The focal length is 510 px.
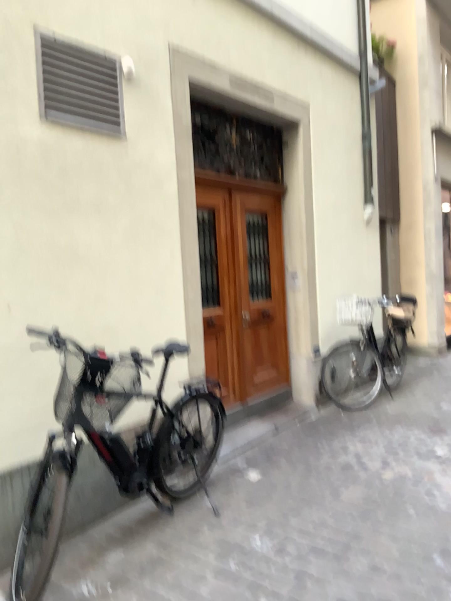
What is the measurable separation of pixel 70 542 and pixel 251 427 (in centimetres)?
211

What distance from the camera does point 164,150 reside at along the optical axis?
3.49 metres

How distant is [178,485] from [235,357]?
1.43m

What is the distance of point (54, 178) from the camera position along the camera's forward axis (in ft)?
9.16

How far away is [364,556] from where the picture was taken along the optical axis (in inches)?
102

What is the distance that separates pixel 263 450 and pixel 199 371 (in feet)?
2.95

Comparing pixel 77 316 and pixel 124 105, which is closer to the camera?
pixel 77 316

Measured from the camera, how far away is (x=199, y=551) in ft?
8.75

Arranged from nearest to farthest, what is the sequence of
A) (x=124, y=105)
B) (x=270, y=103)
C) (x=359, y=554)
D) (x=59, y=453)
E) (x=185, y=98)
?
(x=59, y=453) < (x=359, y=554) < (x=124, y=105) < (x=185, y=98) < (x=270, y=103)

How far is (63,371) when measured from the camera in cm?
279

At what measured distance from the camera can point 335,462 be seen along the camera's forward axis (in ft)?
12.4

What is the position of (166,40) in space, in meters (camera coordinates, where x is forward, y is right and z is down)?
(3.52, -0.41, -1.80)

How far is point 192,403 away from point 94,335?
3.26 ft

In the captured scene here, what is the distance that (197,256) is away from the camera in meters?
3.82

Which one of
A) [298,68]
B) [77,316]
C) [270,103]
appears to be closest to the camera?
[77,316]

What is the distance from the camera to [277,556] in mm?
2607

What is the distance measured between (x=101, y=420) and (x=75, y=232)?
110 cm

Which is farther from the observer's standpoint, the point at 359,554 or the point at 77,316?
the point at 77,316

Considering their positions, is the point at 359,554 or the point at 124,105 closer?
the point at 359,554

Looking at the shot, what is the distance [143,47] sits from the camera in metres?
3.34

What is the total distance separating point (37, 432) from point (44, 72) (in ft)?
6.39

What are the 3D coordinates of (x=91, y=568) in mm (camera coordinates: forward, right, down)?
(2545, -676, 1352)

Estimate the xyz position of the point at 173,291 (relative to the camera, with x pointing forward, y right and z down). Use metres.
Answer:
(3.53, -0.37, -0.05)
